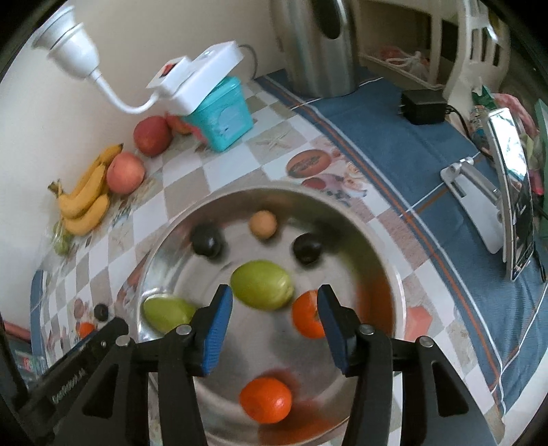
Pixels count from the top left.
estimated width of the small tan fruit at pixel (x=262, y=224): 2.6 cm
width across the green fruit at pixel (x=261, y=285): 5.0 cm
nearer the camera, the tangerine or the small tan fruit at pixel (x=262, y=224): the tangerine
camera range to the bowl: 12.7 cm
